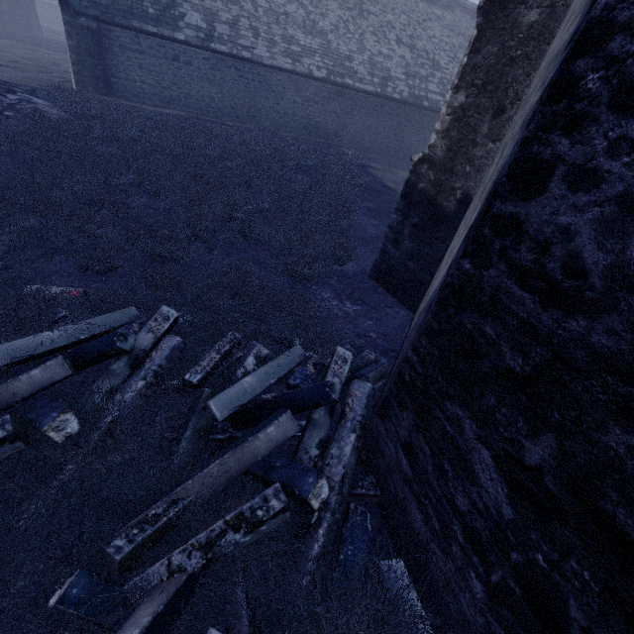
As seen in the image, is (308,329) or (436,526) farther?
(308,329)

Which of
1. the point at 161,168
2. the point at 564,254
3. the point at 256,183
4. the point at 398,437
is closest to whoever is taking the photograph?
the point at 564,254

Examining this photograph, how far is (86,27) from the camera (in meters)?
13.5

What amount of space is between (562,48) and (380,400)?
9.15 ft

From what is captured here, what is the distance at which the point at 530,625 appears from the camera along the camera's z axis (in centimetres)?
151

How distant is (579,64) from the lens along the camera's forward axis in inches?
51.9

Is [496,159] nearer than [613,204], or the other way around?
[613,204]

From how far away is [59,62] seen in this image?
20.6m

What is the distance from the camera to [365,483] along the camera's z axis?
111 inches

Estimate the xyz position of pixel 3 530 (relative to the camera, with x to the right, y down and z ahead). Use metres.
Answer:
(-1.90, 1.29, 1.92)

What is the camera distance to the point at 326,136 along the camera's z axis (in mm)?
18828

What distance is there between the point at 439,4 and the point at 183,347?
29140mm

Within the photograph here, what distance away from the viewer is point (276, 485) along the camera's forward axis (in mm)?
2172

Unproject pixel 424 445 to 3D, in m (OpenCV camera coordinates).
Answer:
(0.75, 0.90, 2.22)

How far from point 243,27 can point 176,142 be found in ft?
36.0

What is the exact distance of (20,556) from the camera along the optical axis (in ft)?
6.24

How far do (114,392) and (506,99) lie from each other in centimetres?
531

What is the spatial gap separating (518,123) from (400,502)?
3.13 m

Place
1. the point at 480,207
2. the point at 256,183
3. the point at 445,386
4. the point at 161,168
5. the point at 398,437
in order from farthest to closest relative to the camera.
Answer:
the point at 256,183 → the point at 161,168 → the point at 398,437 → the point at 480,207 → the point at 445,386

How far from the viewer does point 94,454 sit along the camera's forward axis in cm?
226

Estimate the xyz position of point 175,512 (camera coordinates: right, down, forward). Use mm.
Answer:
(-943, 1307, 2117)

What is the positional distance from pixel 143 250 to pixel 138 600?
4.69 m
